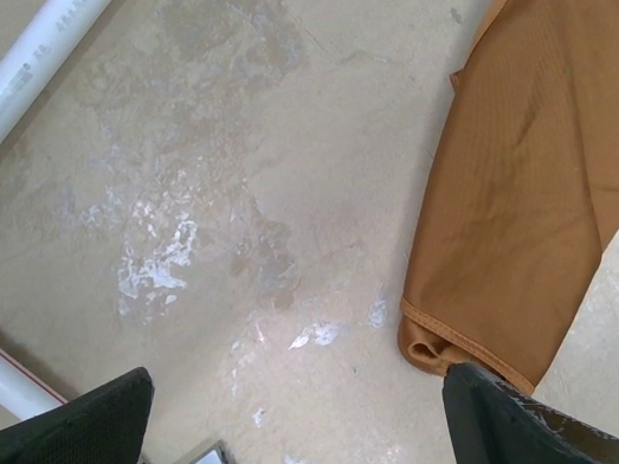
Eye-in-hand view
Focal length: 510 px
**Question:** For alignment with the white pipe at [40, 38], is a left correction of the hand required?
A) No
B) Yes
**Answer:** B) Yes

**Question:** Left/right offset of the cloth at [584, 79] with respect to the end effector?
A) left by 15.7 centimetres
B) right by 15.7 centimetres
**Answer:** B) right by 15.7 centimetres

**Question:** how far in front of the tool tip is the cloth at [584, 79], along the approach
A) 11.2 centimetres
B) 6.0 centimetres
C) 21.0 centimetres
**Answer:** C) 21.0 centimetres

